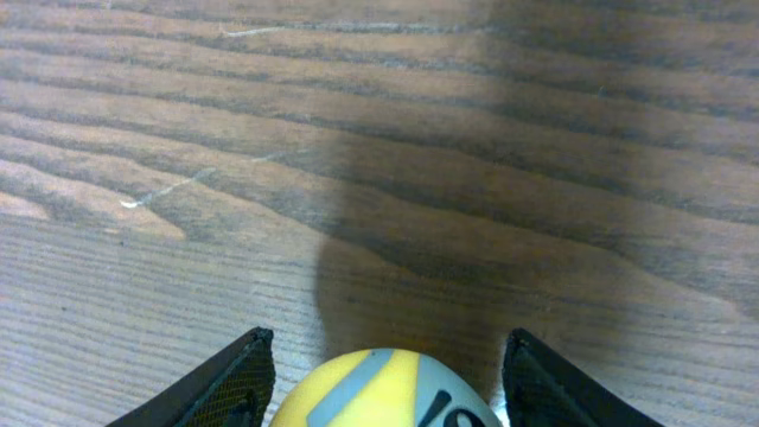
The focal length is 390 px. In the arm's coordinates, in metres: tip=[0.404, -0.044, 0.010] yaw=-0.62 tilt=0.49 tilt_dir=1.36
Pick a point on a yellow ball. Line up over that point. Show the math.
Yellow ball: at (383, 387)
Going straight down, the gripper lands at: (378, 350)
Gap right in the image ≈ 0.005 m
Gap up in the image ≈ 0.000 m
Image right, in the arm's axes = (cos(yaw), sin(yaw)) = (cos(-0.62), sin(-0.62)) = (0.814, -0.581)
Image up, in the arm's axes = (-sin(yaw), cos(yaw)) = (0.581, 0.814)
Move = gap right · image right + gap up · image up = 0.005 · (0.814, -0.581) + 0.000 · (0.581, 0.814) = (0.004, -0.003) m
Target = tip + move = (0.404, -0.044) + (0.004, -0.003) = (0.408, -0.047) m
Length of the move = √(0.004² + (-0.003)²) = 0.005 m
Lined up to begin with (within 0.02 m)? 0.005 < 0.02, so yes
